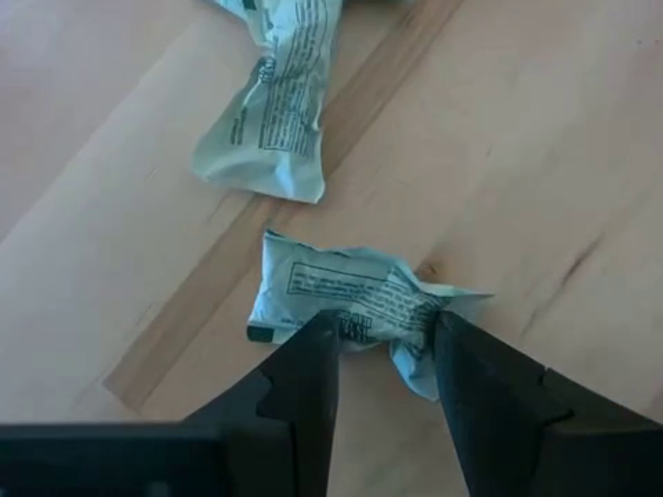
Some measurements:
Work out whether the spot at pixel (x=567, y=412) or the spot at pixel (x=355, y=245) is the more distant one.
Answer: the spot at pixel (x=355, y=245)
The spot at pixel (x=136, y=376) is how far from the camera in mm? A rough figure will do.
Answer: about 110 mm
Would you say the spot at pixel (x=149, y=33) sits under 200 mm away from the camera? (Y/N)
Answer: Y
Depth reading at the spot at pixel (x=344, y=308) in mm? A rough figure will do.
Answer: about 104 mm
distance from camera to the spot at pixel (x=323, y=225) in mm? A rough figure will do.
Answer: about 112 mm
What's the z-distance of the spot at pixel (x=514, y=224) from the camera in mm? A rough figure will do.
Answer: about 110 mm
